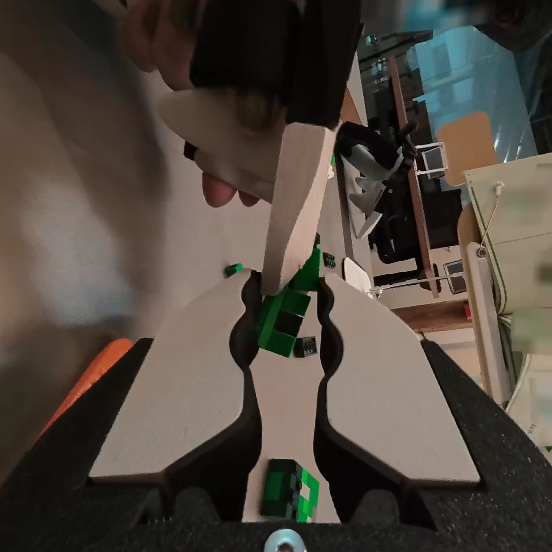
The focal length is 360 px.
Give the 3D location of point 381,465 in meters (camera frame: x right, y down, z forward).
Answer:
(0.019, 0.034, 0.061)

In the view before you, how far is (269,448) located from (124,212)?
0.165m

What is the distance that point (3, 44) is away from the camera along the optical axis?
0.129m

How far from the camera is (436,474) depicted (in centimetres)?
5.9

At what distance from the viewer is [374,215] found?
0.570 meters

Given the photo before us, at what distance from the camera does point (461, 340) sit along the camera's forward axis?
11.391ft

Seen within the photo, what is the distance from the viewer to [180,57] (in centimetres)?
13.7

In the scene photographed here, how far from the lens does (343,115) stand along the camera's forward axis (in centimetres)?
64.8

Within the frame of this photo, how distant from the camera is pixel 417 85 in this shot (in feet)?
14.913

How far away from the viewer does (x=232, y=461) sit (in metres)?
0.068

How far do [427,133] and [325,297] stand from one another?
4.852 metres

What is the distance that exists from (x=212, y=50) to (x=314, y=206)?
0.052 meters

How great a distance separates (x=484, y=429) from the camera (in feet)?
0.221

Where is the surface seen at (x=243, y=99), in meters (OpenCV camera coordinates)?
(-0.009, -0.053, 0.114)

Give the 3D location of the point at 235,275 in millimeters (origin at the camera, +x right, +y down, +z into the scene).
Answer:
(-13, 1, 122)

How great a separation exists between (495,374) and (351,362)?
42.9 centimetres

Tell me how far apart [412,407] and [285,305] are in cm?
6.6

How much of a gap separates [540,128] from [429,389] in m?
4.804
